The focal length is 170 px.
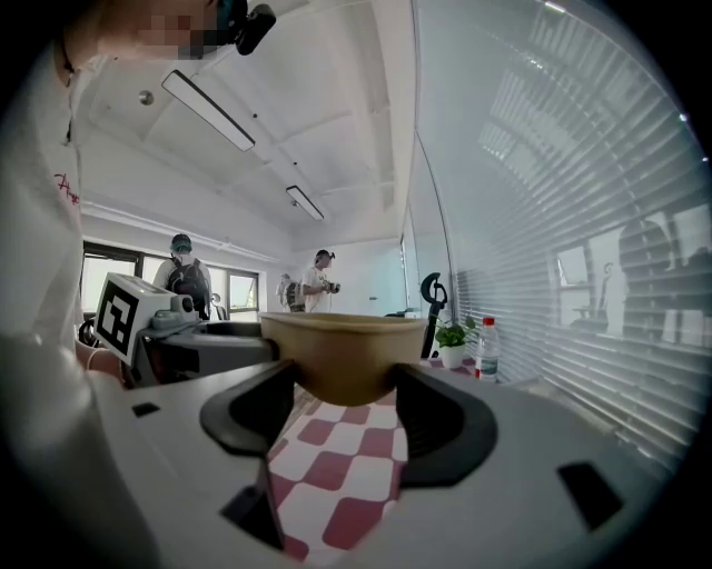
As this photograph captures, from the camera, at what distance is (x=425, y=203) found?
1.325 m

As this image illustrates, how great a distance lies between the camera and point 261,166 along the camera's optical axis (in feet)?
7.280

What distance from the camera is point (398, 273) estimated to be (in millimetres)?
3964

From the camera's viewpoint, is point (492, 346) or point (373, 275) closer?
point (492, 346)

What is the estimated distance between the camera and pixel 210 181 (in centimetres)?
218.8

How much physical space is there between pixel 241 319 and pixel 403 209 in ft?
13.270

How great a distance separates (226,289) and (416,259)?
3.557m

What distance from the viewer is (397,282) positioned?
12.972 feet

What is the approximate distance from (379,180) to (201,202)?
11.040 feet

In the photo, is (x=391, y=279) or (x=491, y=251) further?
(x=391, y=279)

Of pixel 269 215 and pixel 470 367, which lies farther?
pixel 269 215

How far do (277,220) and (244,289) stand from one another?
6.291 feet

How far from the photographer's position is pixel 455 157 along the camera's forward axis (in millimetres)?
622

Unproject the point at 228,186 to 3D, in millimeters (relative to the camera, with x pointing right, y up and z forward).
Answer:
(-2130, 1740, 2374)

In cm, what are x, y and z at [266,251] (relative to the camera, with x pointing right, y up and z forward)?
(-189.9, 74.2, 364.7)

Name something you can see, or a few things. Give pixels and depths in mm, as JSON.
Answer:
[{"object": "container", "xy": [347, 353], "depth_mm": 81}]

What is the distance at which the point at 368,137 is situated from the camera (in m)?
2.069

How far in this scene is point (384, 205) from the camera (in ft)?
13.500
